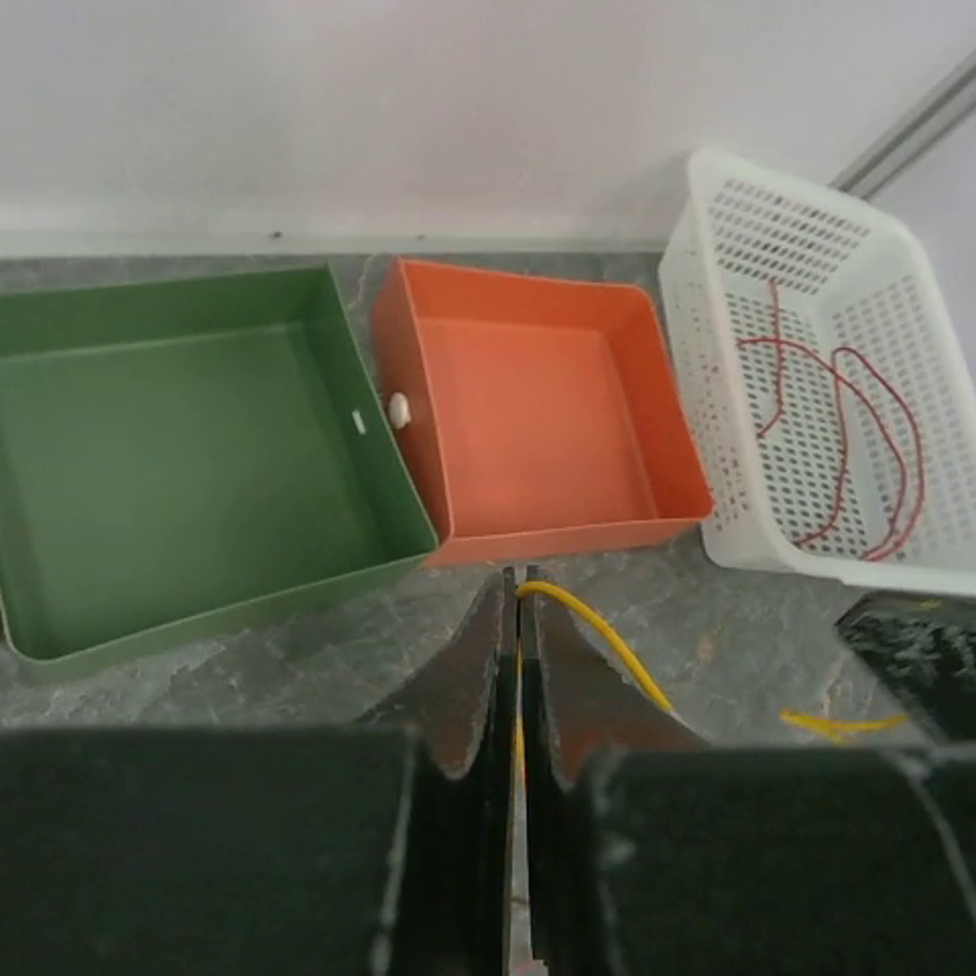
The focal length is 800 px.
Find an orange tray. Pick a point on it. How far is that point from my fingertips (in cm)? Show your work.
Where the fingertips would meet: at (521, 590), depth ≈ 14.9 cm
Orange tray: at (529, 425), depth ≈ 56.2 cm
Ahead = object depth − fingertip depth = 56.2 − 14.9 = 41.3 cm
Right of the fingertips ≈ 0.1 cm
Down from the fingertips ≈ -6.4 cm
Straight-line distance = √(ahead² + right² + down²) = √(41.3² + 0.1² + (-6.4)²) = 41.8 cm
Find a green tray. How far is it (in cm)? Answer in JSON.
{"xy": [173, 458], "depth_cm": 44.2}
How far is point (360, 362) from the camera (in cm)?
44.7
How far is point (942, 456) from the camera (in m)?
0.656
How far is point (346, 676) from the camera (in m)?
0.442
